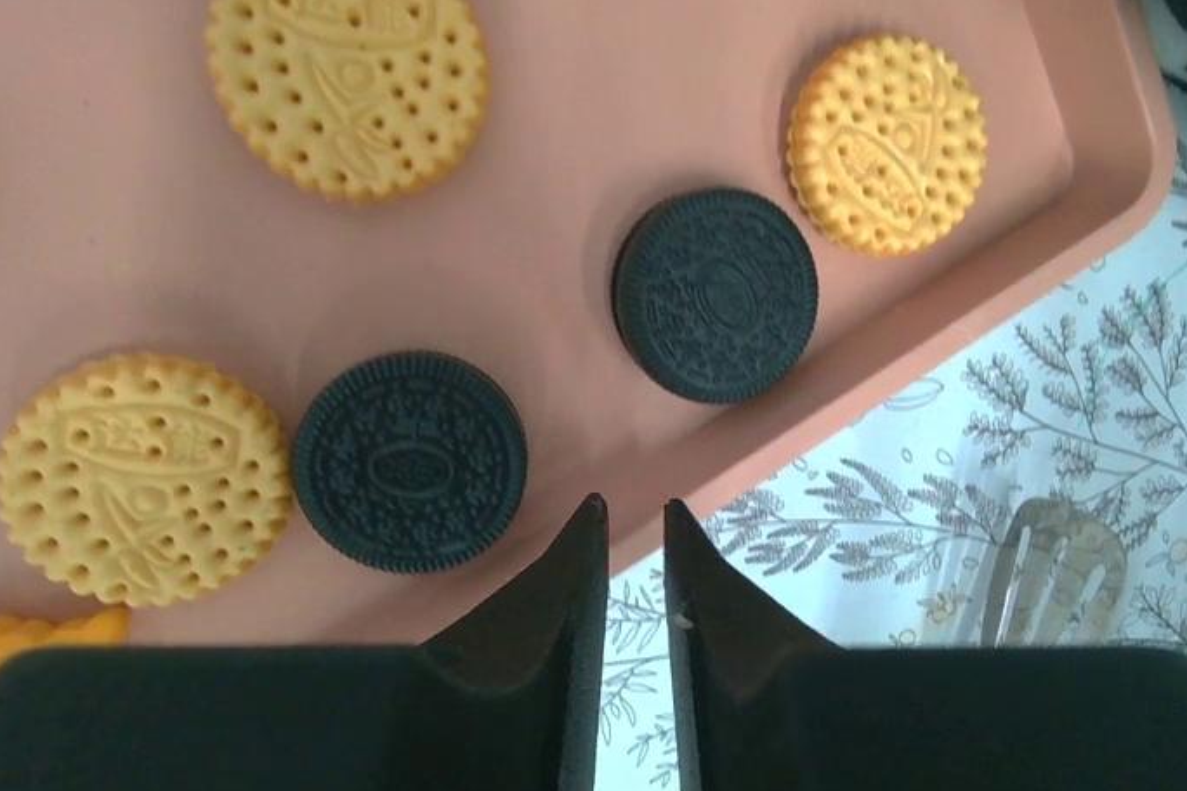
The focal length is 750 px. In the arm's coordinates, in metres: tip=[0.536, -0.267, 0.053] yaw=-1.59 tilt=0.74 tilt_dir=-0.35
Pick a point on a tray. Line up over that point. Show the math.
Tray: pixel (604, 134)
Spot straight below the gripper: (603, 473)
Error right in the picture ≈ 0.001 m
Error up in the picture ≈ 0.077 m
Picture right, in the arm's axes = (cos(yaw), sin(yaw)) = (cos(-1.59), sin(-1.59)) = (-0.019, -1.000)
Picture up, in the arm's axes = (-sin(yaw), cos(yaw)) = (1.000, -0.019)
Move = error right · picture right + error up · picture up = 0.001 · (-0.019, -1.000) + 0.077 · (1.000, -0.019) = (0.077, -0.002) m
New position = tip + move = (0.536, -0.267) + (0.077, -0.002) = (0.613, -0.269) m
Distance to move = √(0.077² + (-0.002)²) = 0.077 m
Lined up before the move (within 0.02 m)? 0.077 ≥ 0.02, so no
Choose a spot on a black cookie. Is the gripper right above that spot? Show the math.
Black cookie: pixel (410, 460)
Spot straight below the gripper: (603, 473)
Error right in the picture ≈ -0.043 m
Error up in the picture ≈ 0.008 m
Picture right, in the arm's axes = (cos(yaw), sin(yaw)) = (cos(-1.59), sin(-1.59)) = (-0.019, -1.000)
Picture up, in the arm's axes = (-sin(yaw), cos(yaw)) = (1.000, -0.019)
Move = error right · picture right + error up · picture up = -0.043 · (-0.019, -1.000) + 0.008 · (1.000, -0.019) = (0.009, 0.043) m
New position = tip + move = (0.536, -0.267) + (0.009, 0.043) = (0.545, -0.224) m
Distance to move = √(0.009² + 0.043²) = 0.044 m
Lined up (within 0.02 m)? 0.044 ≥ 0.02, so no
